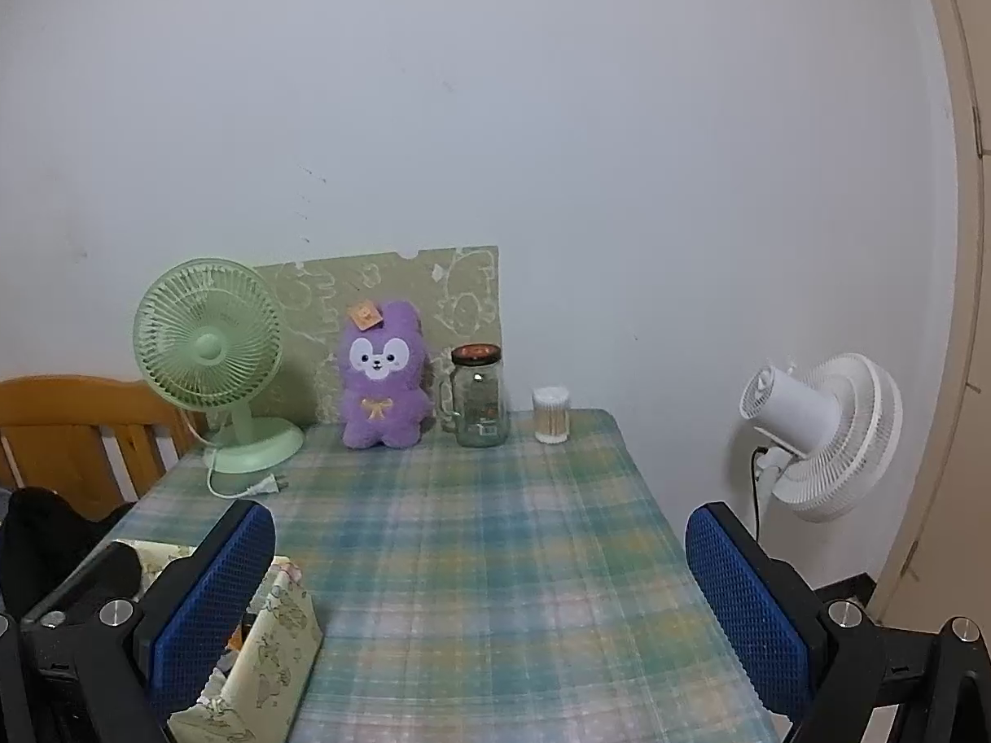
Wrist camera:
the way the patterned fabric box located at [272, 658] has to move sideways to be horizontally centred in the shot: right.
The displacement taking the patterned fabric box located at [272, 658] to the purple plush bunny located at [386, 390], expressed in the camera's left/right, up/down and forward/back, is 0.9 cm right, 16.6 cm up and 44.1 cm forward.
